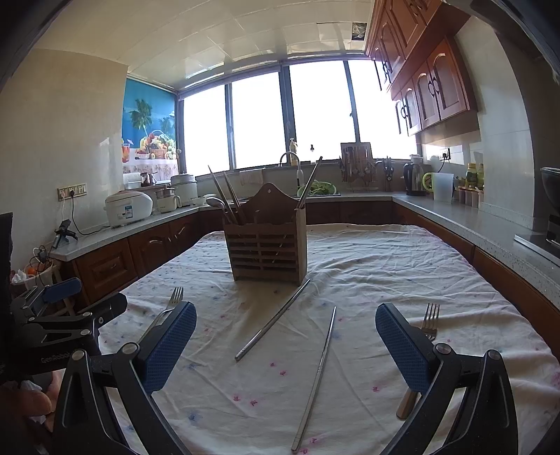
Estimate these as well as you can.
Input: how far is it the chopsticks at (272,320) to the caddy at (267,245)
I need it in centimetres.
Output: 14.3 cm.
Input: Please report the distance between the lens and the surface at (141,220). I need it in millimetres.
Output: 1229 mm.
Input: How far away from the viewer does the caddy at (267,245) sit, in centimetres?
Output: 38.5 cm.
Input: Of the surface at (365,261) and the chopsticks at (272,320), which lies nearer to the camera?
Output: The chopsticks at (272,320).
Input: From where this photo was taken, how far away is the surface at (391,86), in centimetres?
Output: 124.6 cm.
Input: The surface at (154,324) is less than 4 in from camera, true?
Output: No.
